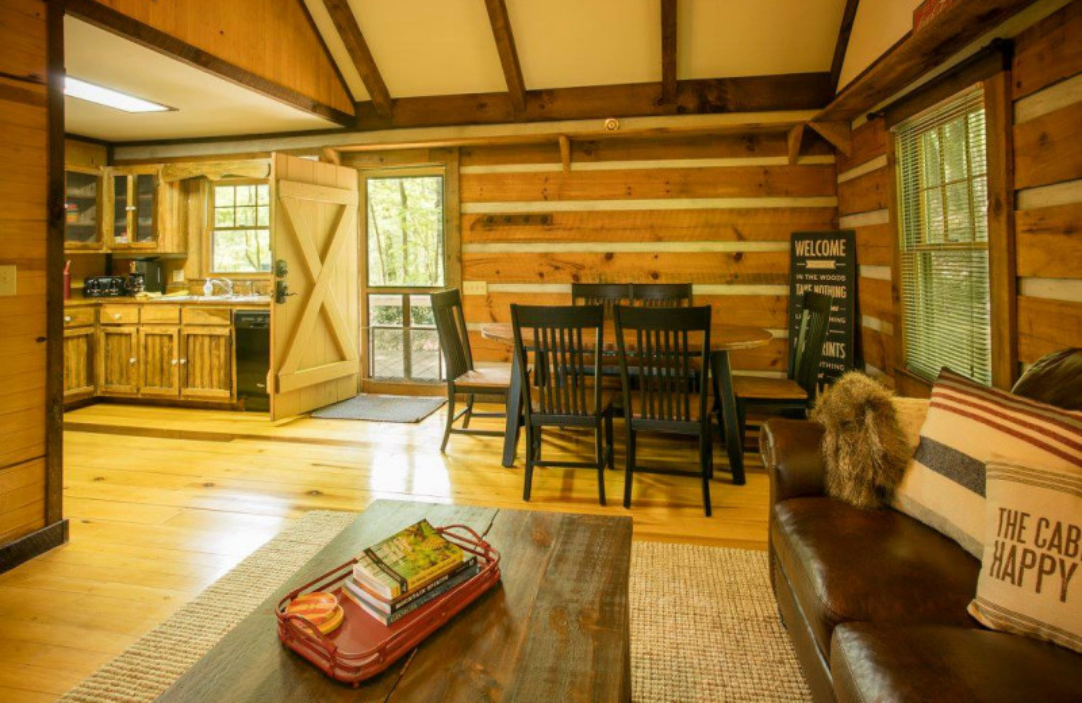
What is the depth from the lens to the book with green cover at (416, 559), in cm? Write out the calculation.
Edges: (363, 585), (448, 539)
Real size across the line of sight ~ 22.3 cm
Size in the image = sqrt((448 - 363)**2 + (585 - 539)**2) = 97 px
Focal length ~ 600 px
Depth = focal length * real size / size in the image = 600 * 22.3 / 97 = 137.9 cm
